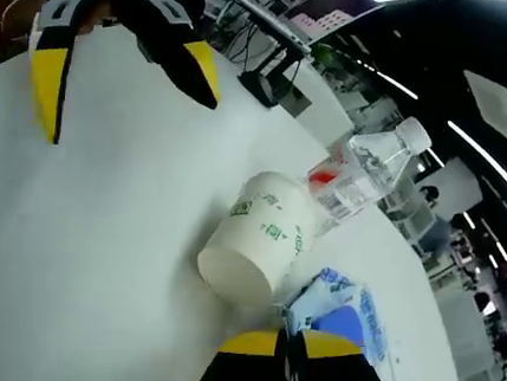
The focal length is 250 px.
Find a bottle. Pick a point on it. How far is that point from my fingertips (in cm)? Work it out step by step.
Where the fingertips would meet: at (309, 321), depth ≈ 12.8 cm
Bottle: at (364, 167), depth ≈ 20.0 cm
Forward = object depth - fingertip depth = 20.0 - 12.8 = 7.2 cm
Right of the fingertips ≈ 5.2 cm
Down from the fingertips ≈ -9.8 cm
Distance = √(forward² + right² + down²) = √(7.2² + 5.2² + (-9.8)²) = 13.2 cm
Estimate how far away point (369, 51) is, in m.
4.375
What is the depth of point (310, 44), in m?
0.519
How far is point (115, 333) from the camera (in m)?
0.104
